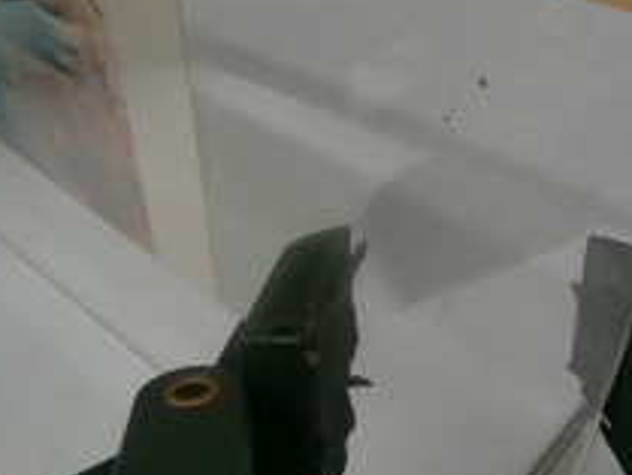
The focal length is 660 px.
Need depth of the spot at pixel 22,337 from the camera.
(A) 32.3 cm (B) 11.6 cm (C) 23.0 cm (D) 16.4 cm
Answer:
(C) 23.0 cm
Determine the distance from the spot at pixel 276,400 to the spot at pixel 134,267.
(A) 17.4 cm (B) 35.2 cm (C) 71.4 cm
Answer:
(A) 17.4 cm
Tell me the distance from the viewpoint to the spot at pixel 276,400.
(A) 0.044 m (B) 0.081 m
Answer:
(B) 0.081 m
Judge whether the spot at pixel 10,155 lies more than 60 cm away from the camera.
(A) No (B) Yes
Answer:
(A) No
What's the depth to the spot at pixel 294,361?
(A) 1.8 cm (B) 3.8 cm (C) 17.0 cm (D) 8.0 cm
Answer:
(D) 8.0 cm
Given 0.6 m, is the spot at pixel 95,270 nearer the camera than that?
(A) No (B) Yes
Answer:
(B) Yes
